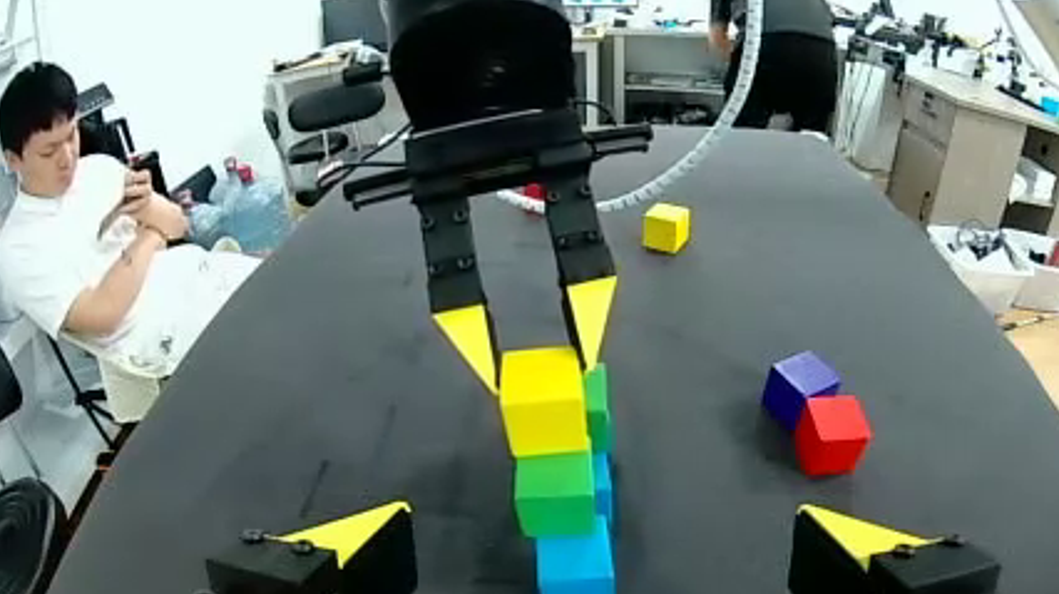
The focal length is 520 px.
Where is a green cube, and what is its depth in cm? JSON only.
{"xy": [558, 503], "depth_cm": 18.7}
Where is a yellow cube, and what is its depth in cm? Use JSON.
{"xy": [540, 403], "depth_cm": 18.6}
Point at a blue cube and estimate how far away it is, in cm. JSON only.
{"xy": [573, 560], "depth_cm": 19.3}
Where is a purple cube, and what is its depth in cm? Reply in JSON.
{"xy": [801, 379], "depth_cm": 27.4}
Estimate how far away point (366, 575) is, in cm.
8.0
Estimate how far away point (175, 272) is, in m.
0.896
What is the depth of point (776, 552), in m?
0.222
